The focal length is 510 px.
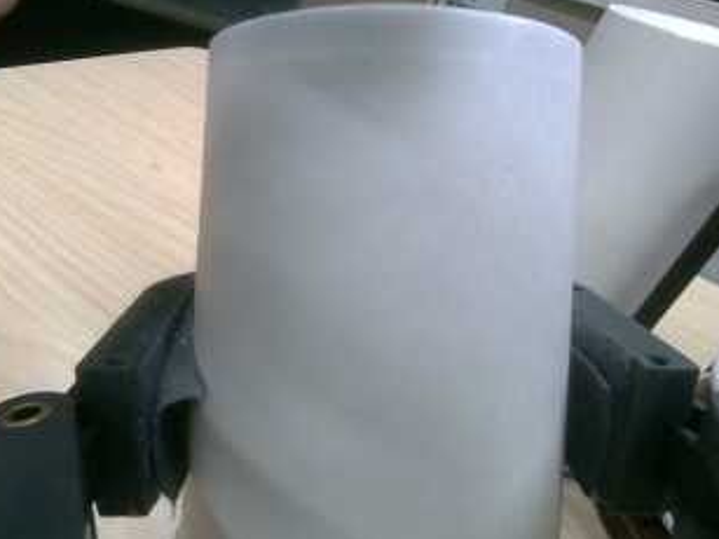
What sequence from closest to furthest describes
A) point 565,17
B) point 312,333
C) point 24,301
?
point 312,333 < point 24,301 < point 565,17

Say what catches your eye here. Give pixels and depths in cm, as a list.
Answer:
- upside-down white cup (387, 282): 5.1 cm

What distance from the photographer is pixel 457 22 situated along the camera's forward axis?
0.049 meters

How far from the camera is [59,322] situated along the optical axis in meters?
0.203

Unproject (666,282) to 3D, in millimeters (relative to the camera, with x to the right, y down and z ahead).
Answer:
(87, 4, 152)

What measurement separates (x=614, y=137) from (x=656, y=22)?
34 mm

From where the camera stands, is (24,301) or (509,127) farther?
(24,301)

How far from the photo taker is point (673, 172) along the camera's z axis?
0.154 metres

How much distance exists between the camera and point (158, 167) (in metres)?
0.317

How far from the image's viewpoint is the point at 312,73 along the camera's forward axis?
5.0 centimetres

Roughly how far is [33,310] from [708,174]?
9.76 inches

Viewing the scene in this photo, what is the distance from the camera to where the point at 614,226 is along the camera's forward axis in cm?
16.3

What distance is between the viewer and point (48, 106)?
0.350 m

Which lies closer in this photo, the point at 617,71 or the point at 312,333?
the point at 312,333

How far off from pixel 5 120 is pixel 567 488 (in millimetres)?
386

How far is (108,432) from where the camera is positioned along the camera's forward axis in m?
0.063

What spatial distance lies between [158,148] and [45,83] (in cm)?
13.2

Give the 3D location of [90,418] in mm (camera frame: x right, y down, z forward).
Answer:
(-35, 19, 63)
